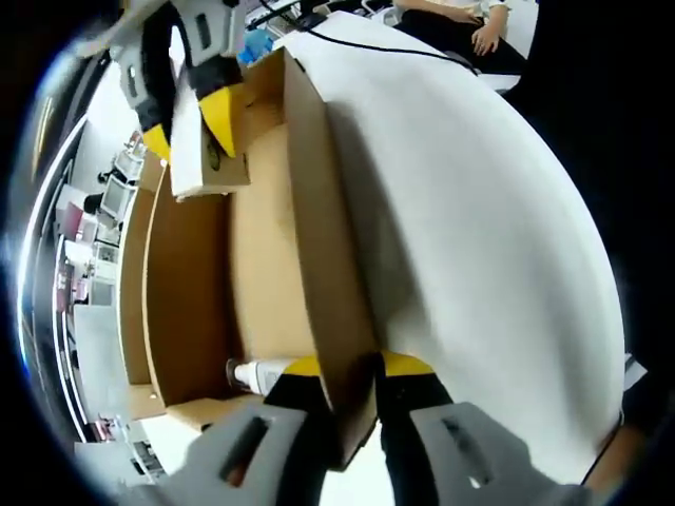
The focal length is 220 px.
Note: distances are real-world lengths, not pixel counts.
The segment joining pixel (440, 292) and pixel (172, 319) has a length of 21.2 cm.
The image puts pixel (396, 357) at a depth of 9.9 cm.
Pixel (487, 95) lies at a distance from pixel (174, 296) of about 35.2 cm.
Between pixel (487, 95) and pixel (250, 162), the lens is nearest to pixel (487, 95).
